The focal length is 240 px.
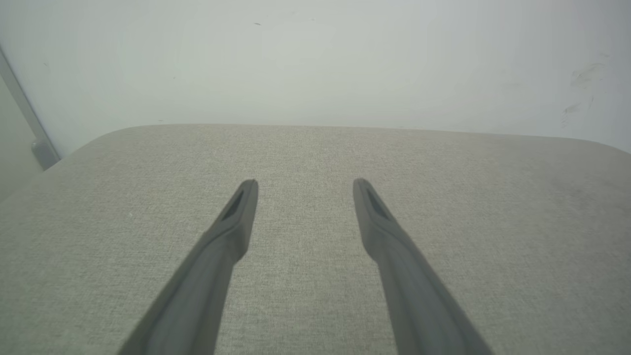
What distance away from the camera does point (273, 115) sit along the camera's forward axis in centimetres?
63.2

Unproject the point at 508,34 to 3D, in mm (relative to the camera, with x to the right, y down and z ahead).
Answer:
(450, -307, 536)

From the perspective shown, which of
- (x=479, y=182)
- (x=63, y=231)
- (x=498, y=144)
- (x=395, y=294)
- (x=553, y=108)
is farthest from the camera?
(x=553, y=108)

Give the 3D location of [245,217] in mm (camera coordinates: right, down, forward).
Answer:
(-23, 17, 83)

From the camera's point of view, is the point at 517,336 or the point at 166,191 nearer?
the point at 517,336

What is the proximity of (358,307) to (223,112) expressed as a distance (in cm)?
57.7

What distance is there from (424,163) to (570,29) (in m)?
0.57

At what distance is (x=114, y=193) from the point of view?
0.905 ft

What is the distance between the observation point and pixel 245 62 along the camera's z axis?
0.56 m

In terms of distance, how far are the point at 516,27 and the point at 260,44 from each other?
582mm

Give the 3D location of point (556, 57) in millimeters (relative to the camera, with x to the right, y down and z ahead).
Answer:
(596, -272, 560)

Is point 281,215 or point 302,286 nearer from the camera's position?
point 302,286

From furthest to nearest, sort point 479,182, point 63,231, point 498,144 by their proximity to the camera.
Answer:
1. point 498,144
2. point 479,182
3. point 63,231

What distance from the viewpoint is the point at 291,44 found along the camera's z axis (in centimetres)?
54.1

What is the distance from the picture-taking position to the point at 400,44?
0.55 metres

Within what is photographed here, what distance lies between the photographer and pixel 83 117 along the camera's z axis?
0.63 m

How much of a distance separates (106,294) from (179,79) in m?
0.53

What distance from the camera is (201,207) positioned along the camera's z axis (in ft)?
0.85

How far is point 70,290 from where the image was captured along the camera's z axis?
7.12 inches

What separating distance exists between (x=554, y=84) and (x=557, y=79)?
0.55 inches

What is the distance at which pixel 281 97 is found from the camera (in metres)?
0.61

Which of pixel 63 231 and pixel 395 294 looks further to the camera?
pixel 63 231

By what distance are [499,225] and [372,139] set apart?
222mm
